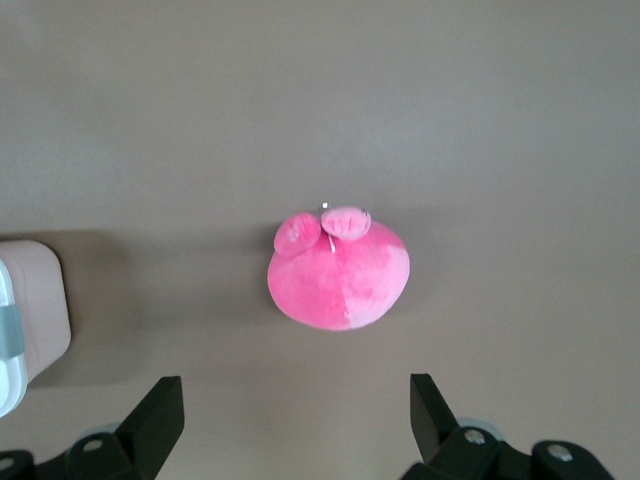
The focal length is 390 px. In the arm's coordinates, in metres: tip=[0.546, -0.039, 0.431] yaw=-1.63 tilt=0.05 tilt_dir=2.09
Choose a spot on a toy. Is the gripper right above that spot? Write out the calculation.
Toy: pixel (341, 270)
Going straight down, the gripper lands at: (321, 256)
Error right in the picture ≈ 0.023 m
Error up in the picture ≈ -0.016 m
Picture right, in the arm's axes = (cos(yaw), sin(yaw)) = (cos(-1.63), sin(-1.63)) = (-0.059, -0.998)
Picture up, in the arm's axes = (-sin(yaw), cos(yaw)) = (0.998, -0.059)
Move = error right × picture right + error up × picture up = 0.023 × (-0.059, -0.998) + (-0.016) × (0.998, -0.059) = (-0.017, -0.022) m
Target = tip + move = (0.546, -0.039) + (-0.017, -0.022) = (0.529, -0.061) m
Distance to move = √((-0.017)² + (-0.022)²) = 0.028 m
Lined up (within 0.02 m)? 0.028 ≥ 0.02, so no
